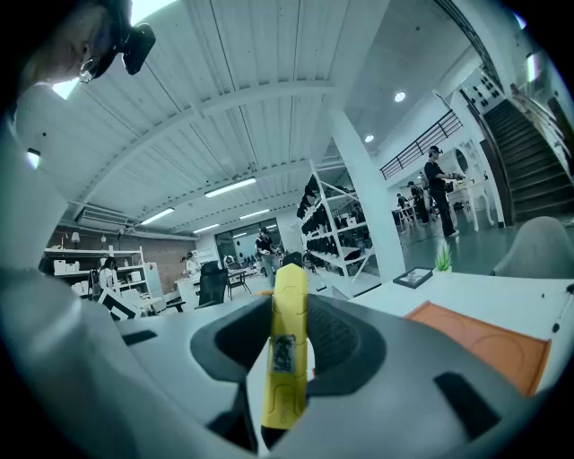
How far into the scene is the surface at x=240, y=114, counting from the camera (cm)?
about 157 cm
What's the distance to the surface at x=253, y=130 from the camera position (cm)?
about 195 cm
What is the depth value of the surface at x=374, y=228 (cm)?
about 149 cm
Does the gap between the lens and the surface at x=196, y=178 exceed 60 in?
yes
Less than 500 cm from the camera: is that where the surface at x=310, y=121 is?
yes
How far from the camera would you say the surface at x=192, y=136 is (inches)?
about 63 in
